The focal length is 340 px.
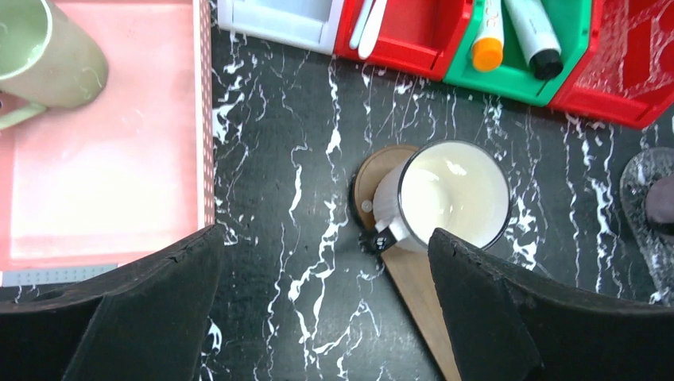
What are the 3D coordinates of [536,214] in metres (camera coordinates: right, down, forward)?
(0.234, 0.024, 0.386)

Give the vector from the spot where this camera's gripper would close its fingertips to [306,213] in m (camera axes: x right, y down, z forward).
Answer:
(-0.023, 0.002, 0.211)

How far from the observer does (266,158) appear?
1.192ft

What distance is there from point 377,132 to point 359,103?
0.038 m

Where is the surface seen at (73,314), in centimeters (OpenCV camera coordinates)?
(-4.7, 2.2, 6.2)

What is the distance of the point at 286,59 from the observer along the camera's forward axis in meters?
0.380

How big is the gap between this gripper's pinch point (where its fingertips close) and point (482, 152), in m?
0.167

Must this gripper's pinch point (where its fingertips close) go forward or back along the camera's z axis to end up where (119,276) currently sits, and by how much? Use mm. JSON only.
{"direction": "back", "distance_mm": 61}

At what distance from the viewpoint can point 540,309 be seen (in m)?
0.071

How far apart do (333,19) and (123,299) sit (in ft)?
1.068

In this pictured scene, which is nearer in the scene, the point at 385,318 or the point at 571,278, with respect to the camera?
the point at 385,318

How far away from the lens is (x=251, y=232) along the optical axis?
0.352 m

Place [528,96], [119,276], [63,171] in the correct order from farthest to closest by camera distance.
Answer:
[528,96] → [63,171] → [119,276]

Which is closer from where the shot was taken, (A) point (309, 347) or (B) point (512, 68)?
(A) point (309, 347)

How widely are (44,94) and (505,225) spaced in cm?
40.3

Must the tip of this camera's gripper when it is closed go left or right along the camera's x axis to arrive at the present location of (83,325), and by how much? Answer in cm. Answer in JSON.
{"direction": "left", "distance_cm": 4.5}

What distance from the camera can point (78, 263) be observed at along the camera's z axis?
32.3 centimetres

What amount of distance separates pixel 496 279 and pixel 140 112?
1.226ft

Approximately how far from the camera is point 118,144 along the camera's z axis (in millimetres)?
347

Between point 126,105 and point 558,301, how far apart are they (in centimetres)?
40.0

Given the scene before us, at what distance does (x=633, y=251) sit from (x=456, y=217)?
11.76 inches

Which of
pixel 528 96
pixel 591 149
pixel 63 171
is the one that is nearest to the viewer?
pixel 63 171

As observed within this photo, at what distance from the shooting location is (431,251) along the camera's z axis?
0.143 m

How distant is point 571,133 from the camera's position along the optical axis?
404mm

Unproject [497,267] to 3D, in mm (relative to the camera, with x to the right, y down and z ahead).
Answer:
(47, 21, 96)

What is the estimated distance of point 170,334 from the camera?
0.099 meters

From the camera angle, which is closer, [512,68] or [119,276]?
[119,276]
